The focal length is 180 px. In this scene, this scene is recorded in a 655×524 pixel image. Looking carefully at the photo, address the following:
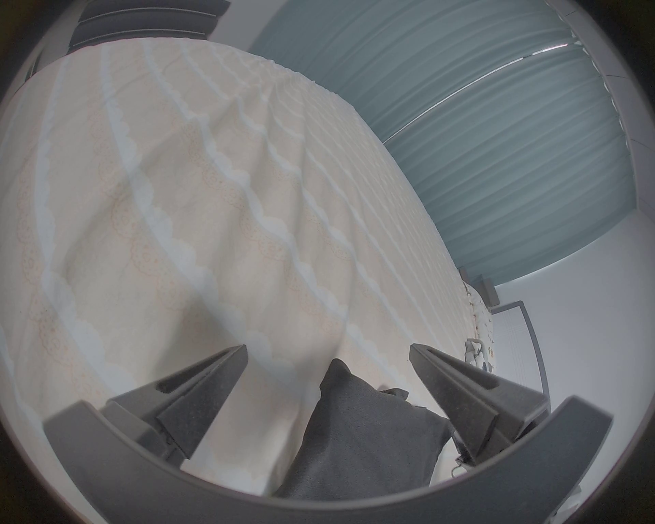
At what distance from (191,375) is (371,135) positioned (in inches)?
40.29

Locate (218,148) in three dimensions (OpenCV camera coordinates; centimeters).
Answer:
(-10.0, -10.5, 13.0)

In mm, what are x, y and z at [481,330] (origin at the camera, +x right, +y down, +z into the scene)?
(959, 425, 834)

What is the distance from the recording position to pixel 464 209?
116.1 centimetres

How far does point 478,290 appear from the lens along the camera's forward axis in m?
1.371

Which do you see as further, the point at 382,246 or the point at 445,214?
the point at 445,214

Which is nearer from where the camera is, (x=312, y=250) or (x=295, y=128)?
(x=312, y=250)

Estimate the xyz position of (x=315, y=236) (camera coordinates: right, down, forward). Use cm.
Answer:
(-1.2, -2.6, 18.2)

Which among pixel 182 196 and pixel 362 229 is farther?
pixel 362 229

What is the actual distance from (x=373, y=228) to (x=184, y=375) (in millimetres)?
296

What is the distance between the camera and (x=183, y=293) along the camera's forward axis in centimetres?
8.3

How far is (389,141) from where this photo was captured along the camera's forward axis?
1.131 metres

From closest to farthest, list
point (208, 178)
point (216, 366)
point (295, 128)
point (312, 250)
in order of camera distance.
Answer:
point (216, 366)
point (208, 178)
point (312, 250)
point (295, 128)

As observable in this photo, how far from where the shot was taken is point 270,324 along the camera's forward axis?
115 millimetres

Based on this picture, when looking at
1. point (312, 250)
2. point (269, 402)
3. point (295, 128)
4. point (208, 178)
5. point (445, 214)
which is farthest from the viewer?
point (445, 214)

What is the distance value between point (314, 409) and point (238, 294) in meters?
0.101

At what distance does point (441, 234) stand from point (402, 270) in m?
1.372

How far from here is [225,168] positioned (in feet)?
0.427

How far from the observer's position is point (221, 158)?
130mm

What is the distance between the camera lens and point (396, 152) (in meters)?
1.159

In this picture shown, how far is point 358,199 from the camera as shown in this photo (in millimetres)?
295

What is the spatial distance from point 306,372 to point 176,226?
5.32 inches

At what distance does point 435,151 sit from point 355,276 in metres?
1.394
